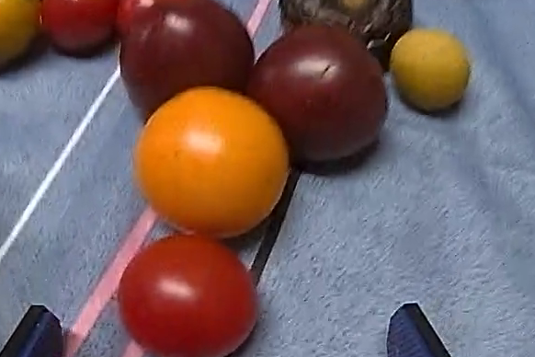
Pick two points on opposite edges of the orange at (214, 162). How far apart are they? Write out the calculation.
True span ≈ 3.7 cm
Edge pixels: (139, 138), (284, 186)
Span in pixels = √((284 − 139)² + (186 − 138)²) = 153 px
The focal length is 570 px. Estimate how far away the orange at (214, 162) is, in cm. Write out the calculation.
Distance = focal length × true span ÷ span in pixels = 570 × 3.7 ÷ 153 = 13.8 cm
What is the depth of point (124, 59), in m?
0.16
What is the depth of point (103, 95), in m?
0.19
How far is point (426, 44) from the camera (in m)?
0.16
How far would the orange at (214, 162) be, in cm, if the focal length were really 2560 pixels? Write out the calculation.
Distance = focal length × true span ÷ span in pixels = 2560 × 3.7 ÷ 153 = 61.9 cm
